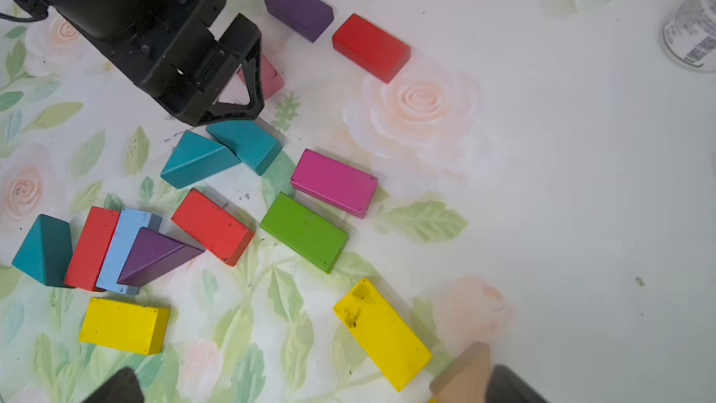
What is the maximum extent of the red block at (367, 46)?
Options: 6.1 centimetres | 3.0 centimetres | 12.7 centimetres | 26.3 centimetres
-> 6.1 centimetres
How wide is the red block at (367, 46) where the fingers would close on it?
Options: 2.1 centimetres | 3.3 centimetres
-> 3.3 centimetres
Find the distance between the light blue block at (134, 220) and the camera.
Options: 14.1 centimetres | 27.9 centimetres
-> 27.9 centimetres
